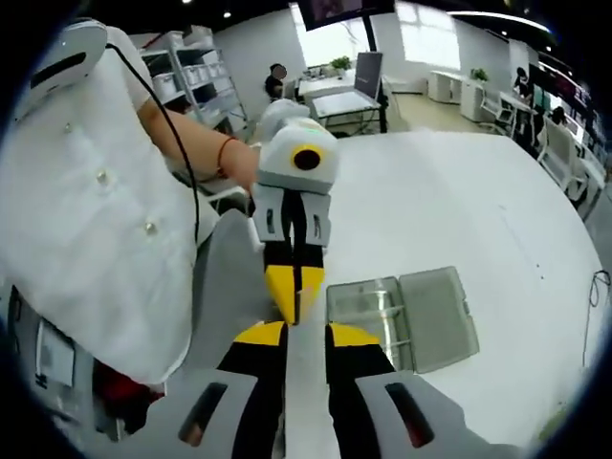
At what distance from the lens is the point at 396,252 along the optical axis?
0.37m

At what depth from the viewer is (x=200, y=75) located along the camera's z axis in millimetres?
1566

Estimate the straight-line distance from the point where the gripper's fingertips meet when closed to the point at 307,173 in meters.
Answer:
0.13

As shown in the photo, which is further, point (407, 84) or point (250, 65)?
point (407, 84)

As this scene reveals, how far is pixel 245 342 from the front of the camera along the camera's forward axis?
7.8cm

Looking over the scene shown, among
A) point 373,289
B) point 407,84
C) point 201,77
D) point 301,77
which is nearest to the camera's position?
point 373,289

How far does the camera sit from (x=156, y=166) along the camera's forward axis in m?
0.21

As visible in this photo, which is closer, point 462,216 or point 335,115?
point 462,216

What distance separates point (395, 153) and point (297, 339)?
62.2 centimetres

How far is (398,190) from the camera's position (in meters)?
0.48

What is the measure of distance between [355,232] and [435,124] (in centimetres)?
305.9

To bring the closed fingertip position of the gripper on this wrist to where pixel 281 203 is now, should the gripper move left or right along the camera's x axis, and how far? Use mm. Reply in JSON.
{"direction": "left", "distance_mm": 28}

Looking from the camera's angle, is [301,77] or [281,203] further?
[301,77]

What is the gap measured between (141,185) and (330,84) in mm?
2336

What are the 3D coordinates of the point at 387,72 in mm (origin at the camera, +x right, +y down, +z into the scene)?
(1805, -3599, 3163)

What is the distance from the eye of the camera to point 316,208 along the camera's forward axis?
7.92 inches

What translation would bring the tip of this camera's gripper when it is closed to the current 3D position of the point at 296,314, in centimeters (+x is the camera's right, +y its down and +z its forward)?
(-1.2, 0.1, 2.4)

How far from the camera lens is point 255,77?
9.817 ft

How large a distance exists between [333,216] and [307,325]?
0.843 ft

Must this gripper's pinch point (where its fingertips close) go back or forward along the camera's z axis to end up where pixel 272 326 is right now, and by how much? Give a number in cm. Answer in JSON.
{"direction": "back", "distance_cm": 2.7}

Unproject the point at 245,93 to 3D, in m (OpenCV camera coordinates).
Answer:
(-1.227, -2.802, 3.195)

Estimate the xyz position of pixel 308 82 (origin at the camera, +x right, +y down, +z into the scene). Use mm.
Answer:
(23, -2097, 2243)

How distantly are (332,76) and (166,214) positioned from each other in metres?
3.13

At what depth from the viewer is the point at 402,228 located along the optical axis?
0.41m

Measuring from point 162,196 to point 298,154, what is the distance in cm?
18.4

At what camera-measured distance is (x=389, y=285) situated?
30.8 cm

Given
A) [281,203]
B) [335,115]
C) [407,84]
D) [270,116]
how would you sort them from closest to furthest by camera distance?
[270,116], [281,203], [335,115], [407,84]
